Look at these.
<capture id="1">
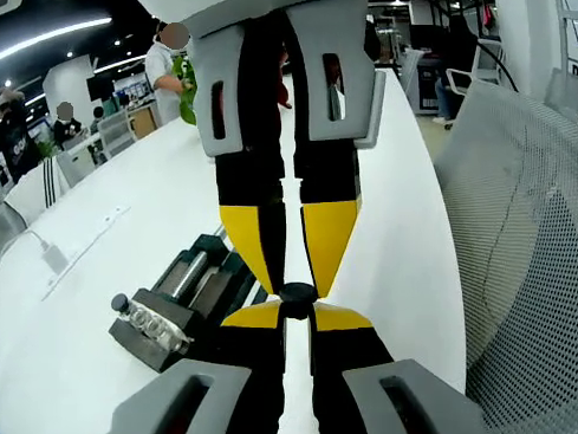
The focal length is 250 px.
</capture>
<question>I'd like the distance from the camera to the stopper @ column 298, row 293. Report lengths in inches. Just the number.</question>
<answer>4.6</answer>
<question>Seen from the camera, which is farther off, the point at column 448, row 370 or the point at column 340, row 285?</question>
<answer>point at column 340, row 285</answer>
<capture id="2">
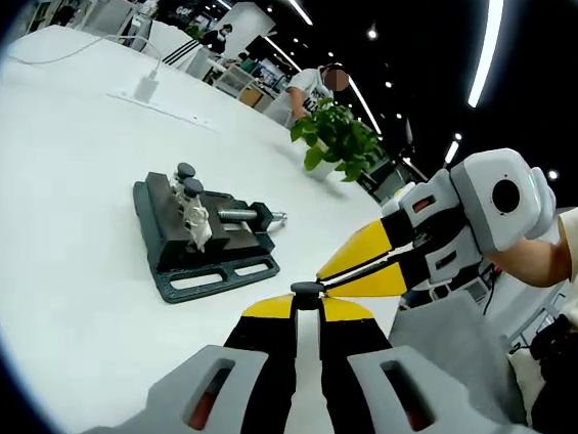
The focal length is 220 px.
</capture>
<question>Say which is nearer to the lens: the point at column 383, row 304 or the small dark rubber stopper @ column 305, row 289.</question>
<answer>small dark rubber stopper @ column 305, row 289</answer>
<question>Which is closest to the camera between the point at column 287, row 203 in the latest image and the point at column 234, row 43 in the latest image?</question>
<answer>point at column 287, row 203 in the latest image</answer>
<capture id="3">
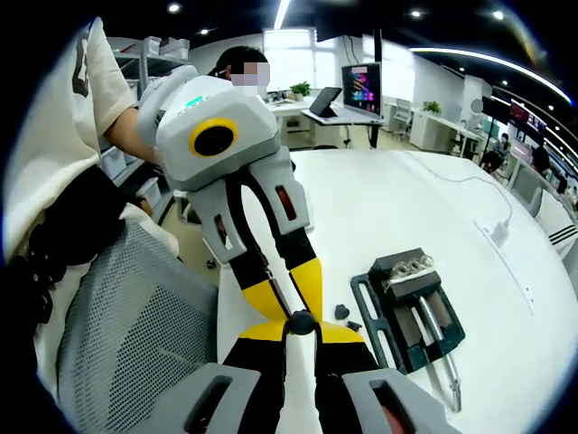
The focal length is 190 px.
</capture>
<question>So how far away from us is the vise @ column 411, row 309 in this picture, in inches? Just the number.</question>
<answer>7.3</answer>
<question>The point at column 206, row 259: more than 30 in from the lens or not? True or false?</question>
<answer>True</answer>
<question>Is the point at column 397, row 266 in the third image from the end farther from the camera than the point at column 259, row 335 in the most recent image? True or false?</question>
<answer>True</answer>
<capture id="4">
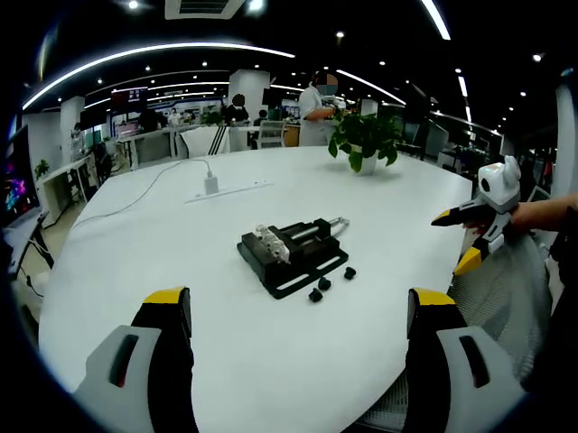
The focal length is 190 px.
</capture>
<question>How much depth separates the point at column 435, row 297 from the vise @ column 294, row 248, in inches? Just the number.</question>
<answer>7.7</answer>
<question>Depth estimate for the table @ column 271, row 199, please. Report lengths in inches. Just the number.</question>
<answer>21.1</answer>
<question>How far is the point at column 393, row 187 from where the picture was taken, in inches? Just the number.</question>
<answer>28.5</answer>
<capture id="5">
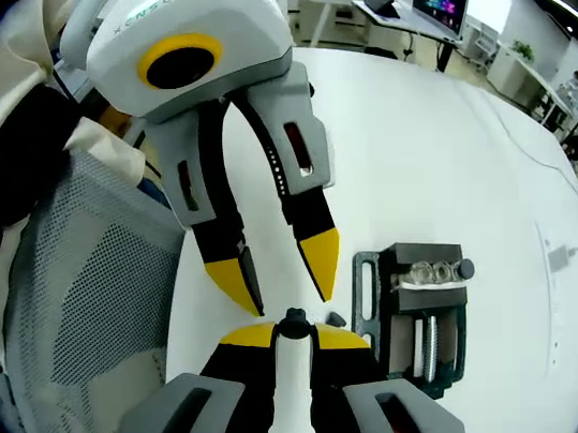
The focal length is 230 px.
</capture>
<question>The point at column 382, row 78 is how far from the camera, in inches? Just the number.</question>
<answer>15.2</answer>
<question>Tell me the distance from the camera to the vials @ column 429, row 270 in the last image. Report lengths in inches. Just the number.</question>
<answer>6.5</answer>
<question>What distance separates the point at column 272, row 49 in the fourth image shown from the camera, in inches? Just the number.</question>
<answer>135.6</answer>
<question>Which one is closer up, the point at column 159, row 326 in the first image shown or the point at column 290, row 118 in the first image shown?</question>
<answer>point at column 159, row 326 in the first image shown</answer>
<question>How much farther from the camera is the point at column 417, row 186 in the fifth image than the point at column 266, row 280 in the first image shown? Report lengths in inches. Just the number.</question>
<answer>5.7</answer>
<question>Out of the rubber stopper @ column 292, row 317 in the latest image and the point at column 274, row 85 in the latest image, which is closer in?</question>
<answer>point at column 274, row 85 in the latest image</answer>
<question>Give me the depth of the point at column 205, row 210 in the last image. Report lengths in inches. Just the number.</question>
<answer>4.4</answer>
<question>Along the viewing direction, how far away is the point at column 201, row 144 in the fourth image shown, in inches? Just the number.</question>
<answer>42.4</answer>
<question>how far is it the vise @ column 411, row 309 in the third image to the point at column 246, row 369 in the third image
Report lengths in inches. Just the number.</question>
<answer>8.3</answer>
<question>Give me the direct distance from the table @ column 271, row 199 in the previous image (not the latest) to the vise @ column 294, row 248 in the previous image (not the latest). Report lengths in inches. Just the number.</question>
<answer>11.1</answer>
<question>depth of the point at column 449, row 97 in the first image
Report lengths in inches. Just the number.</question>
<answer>87.1</answer>
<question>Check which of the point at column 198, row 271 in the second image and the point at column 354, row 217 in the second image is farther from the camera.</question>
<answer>point at column 354, row 217 in the second image</answer>
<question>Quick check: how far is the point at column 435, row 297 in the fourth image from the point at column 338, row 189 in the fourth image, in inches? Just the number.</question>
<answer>23.1</answer>
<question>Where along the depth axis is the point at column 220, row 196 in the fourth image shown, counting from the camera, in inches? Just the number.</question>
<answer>20.9</answer>
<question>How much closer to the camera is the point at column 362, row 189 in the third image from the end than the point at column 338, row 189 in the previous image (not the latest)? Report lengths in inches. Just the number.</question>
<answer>8.7</answer>
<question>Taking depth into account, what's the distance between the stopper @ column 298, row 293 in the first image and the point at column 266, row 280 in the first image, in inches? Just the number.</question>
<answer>0.6</answer>
